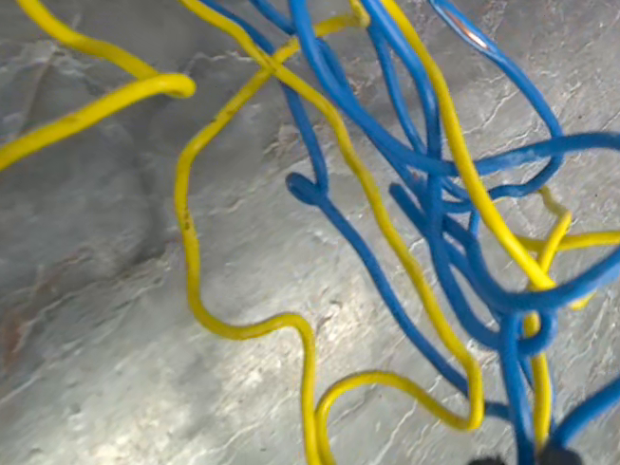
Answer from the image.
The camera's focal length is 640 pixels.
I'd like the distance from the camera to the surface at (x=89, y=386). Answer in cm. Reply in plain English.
The surface at (x=89, y=386) has a depth from the camera of 16.2 cm.
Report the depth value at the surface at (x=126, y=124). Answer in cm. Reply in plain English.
The range from the camera to the surface at (x=126, y=124) is 16.0 cm.
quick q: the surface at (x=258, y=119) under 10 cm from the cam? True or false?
False.
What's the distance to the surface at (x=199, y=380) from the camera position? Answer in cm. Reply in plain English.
The surface at (x=199, y=380) lies at roughly 17.3 cm from the camera.
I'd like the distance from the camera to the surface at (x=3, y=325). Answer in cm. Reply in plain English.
The depth of the surface at (x=3, y=325) is 15.3 cm.
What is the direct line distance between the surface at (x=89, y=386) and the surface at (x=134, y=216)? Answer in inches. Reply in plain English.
Between the surface at (x=89, y=386) and the surface at (x=134, y=216), the distance is 1.3 in.
